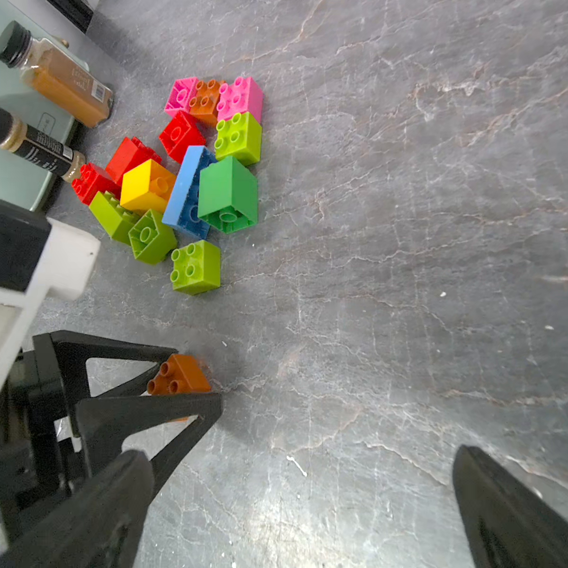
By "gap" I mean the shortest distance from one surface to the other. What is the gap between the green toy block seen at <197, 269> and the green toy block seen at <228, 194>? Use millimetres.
13 mm

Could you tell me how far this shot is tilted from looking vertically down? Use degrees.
35°

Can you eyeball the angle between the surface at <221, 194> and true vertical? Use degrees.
89°

